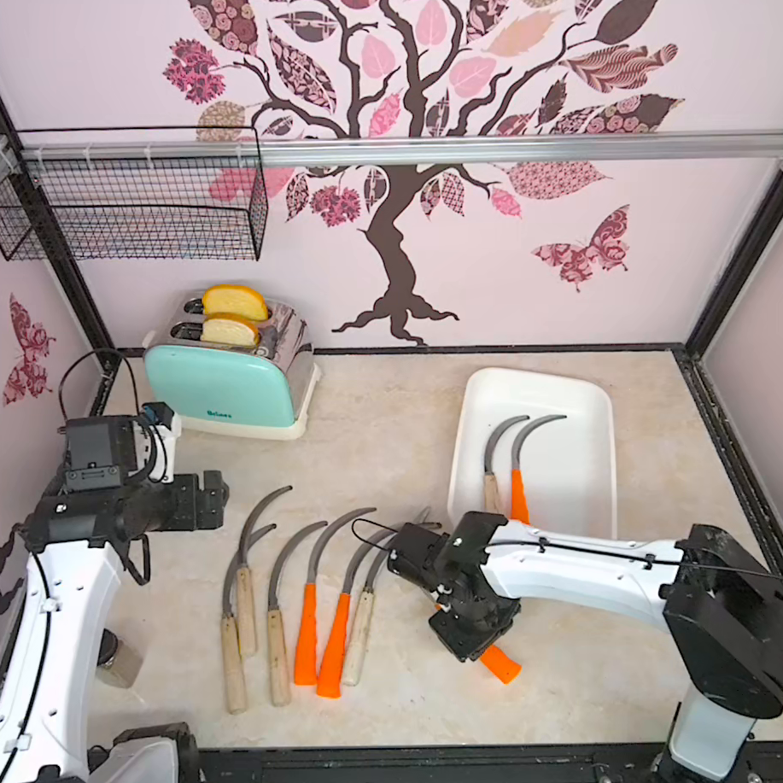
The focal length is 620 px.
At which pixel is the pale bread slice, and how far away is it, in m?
(221, 332), 0.999 m
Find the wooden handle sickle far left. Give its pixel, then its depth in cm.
(232, 659), 84.5 cm
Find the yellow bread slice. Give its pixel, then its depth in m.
(257, 310), 1.035 m
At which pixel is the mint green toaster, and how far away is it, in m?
(264, 390), 1.011 m
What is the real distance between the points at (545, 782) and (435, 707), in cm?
15.7
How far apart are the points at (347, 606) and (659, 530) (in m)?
0.513
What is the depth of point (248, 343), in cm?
99.9
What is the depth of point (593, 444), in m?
1.090
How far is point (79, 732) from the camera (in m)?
0.438
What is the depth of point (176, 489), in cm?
70.3
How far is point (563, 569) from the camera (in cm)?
54.8
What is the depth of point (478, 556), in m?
0.602
